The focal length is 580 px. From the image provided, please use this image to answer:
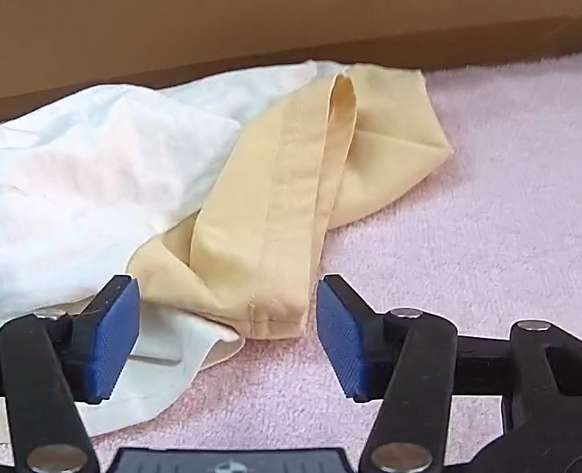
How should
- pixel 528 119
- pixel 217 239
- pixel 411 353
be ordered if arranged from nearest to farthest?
1. pixel 411 353
2. pixel 217 239
3. pixel 528 119

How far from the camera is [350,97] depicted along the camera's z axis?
0.921 ft

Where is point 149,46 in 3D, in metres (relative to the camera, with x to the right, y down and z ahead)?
(-0.083, -0.111, 0.328)

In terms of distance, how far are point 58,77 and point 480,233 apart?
0.269 meters

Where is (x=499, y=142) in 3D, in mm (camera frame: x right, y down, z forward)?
(110, -46, 293)

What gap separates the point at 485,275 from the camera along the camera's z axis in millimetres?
234

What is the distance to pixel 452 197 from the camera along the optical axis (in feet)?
0.890

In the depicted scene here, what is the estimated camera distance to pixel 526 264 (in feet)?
0.766

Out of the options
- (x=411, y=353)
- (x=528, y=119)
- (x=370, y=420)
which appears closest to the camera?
(x=411, y=353)

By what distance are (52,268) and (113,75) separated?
0.172 m

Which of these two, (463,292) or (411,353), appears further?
(463,292)

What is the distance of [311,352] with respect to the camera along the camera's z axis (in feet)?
0.724

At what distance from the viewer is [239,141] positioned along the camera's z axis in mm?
267

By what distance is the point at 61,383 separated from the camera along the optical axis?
2.93 inches

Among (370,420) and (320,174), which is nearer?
(370,420)

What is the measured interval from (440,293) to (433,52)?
16.1 centimetres

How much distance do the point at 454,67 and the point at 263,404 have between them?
0.748ft

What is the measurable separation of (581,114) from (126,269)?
0.252m

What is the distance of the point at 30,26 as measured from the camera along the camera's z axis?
1.039ft

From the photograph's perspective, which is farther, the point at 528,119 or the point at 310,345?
the point at 528,119

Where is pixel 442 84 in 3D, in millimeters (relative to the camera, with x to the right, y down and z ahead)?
(92, -88, 336)

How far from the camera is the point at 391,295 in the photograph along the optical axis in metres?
0.236

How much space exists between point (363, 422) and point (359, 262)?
0.252 feet
